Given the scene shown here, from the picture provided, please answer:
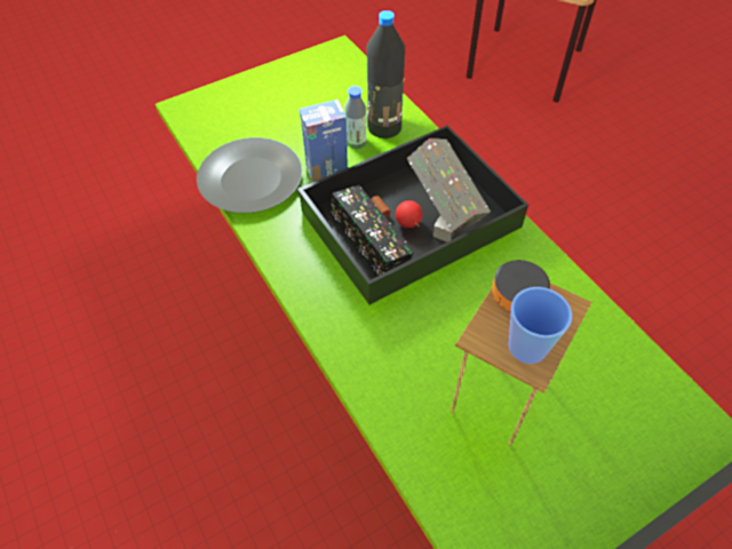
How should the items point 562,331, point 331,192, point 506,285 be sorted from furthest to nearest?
point 331,192, point 506,285, point 562,331

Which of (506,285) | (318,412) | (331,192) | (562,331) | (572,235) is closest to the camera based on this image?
(562,331)

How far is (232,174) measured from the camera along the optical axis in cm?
153.1

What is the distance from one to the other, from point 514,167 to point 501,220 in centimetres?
114.9

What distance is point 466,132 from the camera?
2550 mm

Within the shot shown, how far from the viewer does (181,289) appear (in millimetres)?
2111

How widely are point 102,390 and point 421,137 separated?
1197mm

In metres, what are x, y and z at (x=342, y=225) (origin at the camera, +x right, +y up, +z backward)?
(-0.051, 0.106, -1.400)

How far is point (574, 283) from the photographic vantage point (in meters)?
1.339

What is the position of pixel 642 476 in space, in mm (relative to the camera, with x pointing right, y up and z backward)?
(474, -346, -1099)

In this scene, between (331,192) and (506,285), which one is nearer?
(506,285)

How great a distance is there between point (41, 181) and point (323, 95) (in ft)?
4.324

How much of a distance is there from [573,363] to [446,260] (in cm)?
32.7

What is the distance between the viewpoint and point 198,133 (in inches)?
63.97

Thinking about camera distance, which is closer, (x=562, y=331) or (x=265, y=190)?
(x=562, y=331)

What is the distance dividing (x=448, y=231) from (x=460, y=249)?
51mm

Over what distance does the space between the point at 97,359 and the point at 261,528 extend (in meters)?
0.742

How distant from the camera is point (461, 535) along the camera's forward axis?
1044 mm

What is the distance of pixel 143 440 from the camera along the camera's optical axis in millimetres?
1805

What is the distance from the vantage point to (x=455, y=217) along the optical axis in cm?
132.9

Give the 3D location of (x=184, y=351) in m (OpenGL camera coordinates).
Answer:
(-0.559, -0.238, -1.974)

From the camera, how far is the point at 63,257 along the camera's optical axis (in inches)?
86.41
